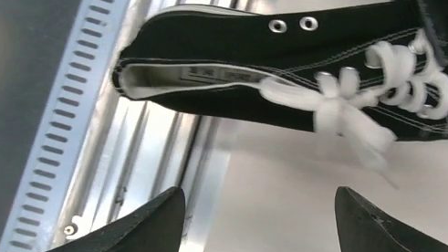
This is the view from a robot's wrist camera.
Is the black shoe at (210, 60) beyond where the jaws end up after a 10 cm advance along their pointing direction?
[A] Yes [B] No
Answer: B
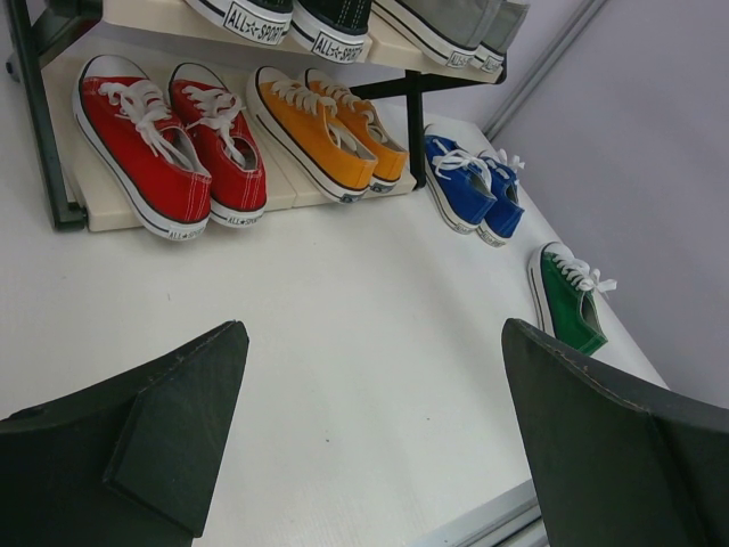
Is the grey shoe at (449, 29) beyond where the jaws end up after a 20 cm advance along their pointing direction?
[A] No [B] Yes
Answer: B
